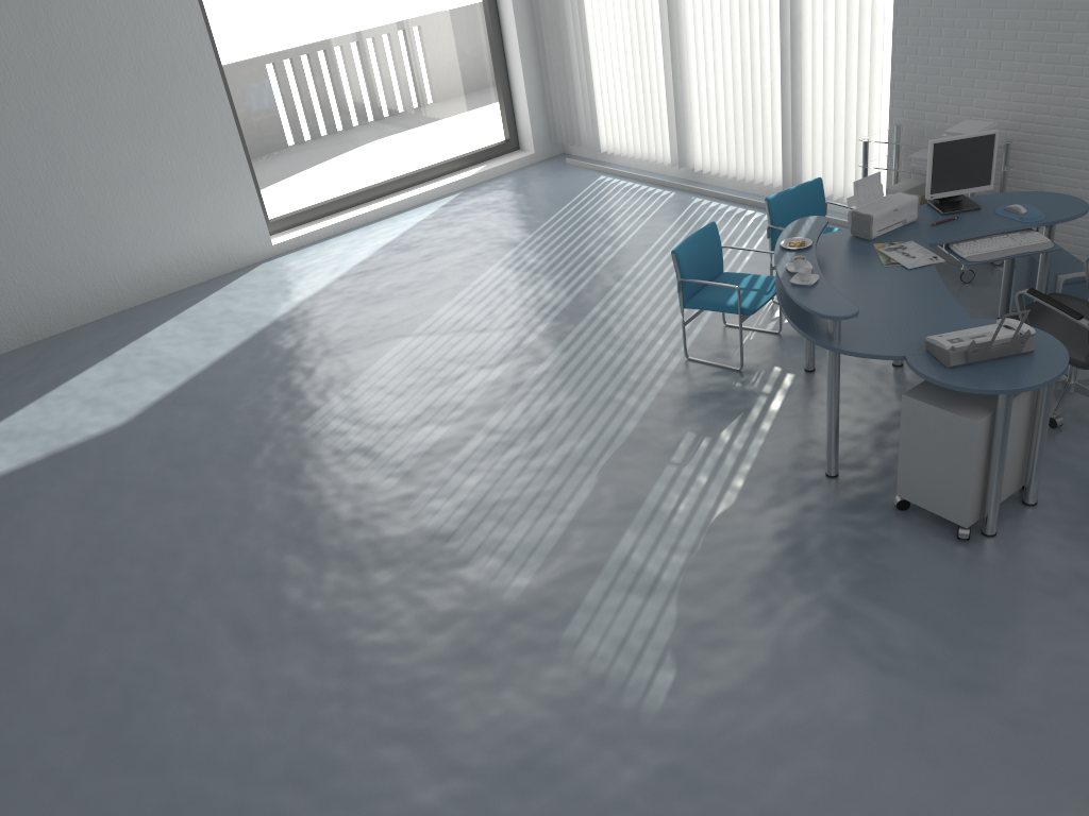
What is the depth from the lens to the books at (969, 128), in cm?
588.5
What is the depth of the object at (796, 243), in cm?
480.0
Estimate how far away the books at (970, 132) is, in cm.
590.3
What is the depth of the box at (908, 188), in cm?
641.5
